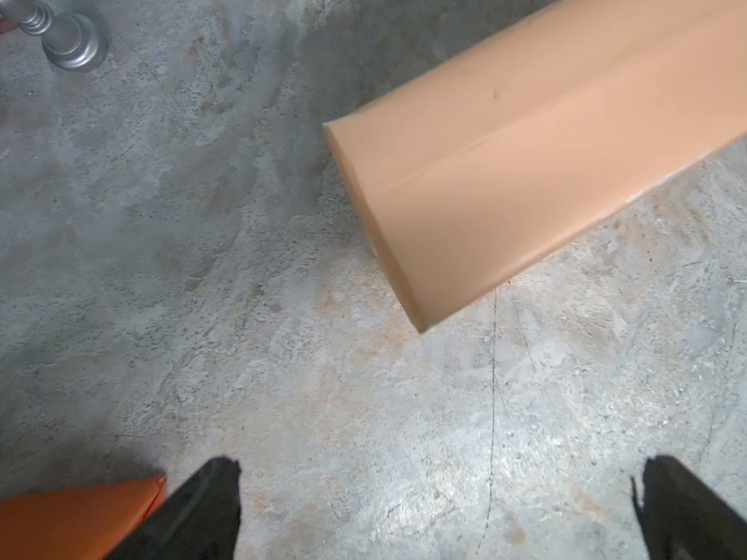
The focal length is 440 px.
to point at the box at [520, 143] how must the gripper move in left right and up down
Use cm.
right: 2.3 centimetres, then up: 5.1 centimetres

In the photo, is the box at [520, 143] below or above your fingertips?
above

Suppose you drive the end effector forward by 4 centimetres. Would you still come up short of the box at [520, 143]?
yes

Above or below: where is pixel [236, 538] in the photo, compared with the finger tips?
below

